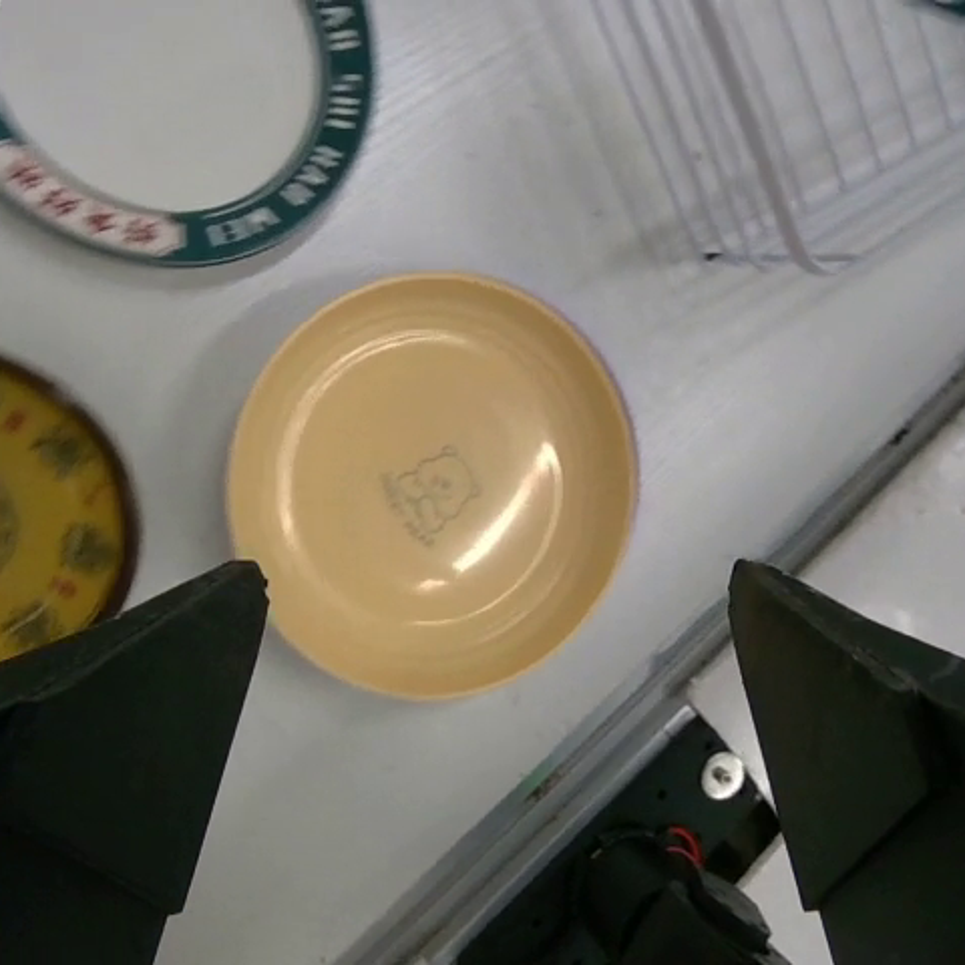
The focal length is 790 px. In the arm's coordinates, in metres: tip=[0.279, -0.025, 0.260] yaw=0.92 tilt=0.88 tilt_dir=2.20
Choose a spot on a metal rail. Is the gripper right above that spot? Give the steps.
Metal rail: at (678, 644)
Going straight down, the gripper lands at: (347, 500)
Gap right in the image ≈ 0.190 m
Gap up in the image ≈ -0.090 m
Image right, in the arm's axes = (cos(yaw), sin(yaw)) = (cos(0.92), sin(0.92)) = (0.606, 0.796)
Image up, in the arm's axes = (-sin(yaw), cos(yaw)) = (-0.796, 0.606)
Move = gap right * image right + gap up * image up = 0.190 * (0.606, 0.796) + (-0.090) * (-0.796, 0.606) = (0.187, 0.097) m
New position = tip + move = (0.279, -0.025) + (0.187, 0.097) = (0.466, 0.072) m
Distance to move = sqrt(0.187^2 + 0.097^2) = 0.211 m
Lined up (within 0.02 m)? 0.211 >= 0.02, so no
